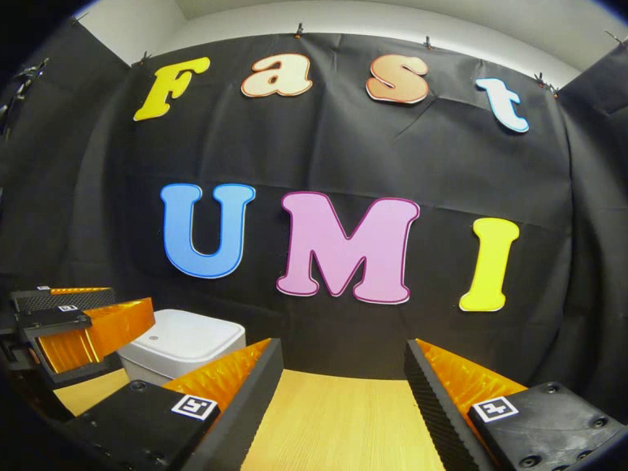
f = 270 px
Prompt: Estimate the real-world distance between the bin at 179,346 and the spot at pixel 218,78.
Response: 82.6 cm.

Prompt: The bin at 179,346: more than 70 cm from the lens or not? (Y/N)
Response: N.

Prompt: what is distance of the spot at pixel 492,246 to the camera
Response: 57.3 cm.

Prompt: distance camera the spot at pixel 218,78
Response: 64.2 cm.

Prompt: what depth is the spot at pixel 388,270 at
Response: 61.7 cm.

